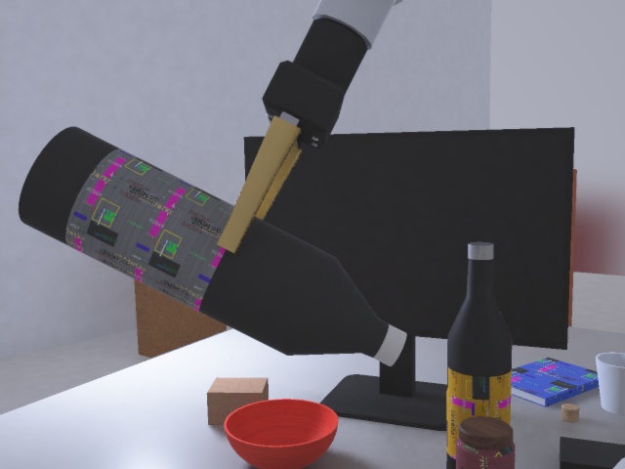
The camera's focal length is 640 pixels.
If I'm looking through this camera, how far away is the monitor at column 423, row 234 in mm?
~1001 millimetres
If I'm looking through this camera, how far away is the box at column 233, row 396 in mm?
~978 millimetres
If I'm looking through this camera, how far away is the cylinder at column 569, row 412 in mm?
~968 millimetres
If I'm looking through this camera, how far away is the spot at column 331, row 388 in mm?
~1128 millimetres
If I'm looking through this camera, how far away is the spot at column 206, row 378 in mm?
~1189 millimetres
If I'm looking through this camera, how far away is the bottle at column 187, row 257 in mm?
~474 millimetres
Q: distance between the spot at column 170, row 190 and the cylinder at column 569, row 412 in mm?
~753 millimetres
